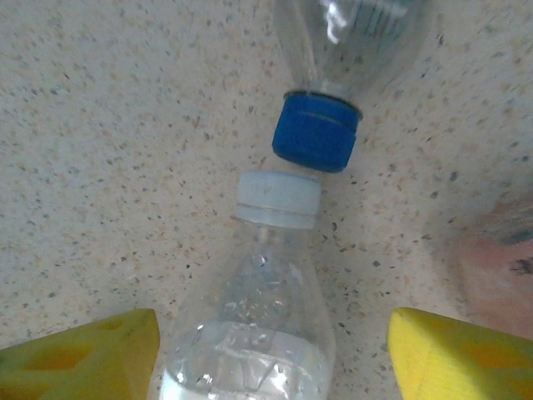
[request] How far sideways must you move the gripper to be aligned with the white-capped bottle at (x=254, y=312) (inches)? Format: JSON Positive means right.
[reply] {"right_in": -0.2}
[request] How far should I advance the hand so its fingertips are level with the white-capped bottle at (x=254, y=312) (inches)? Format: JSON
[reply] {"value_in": 0.6}
